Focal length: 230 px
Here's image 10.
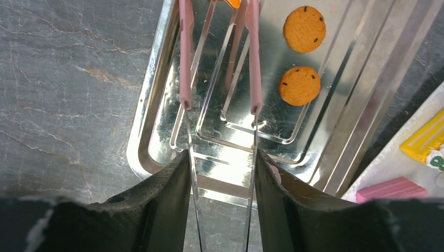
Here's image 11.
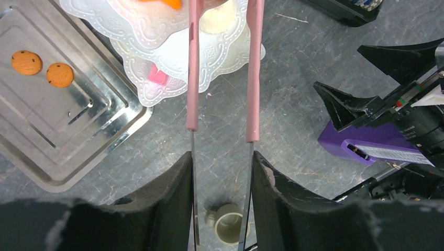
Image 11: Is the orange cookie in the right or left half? left
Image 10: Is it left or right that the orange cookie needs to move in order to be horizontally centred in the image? left
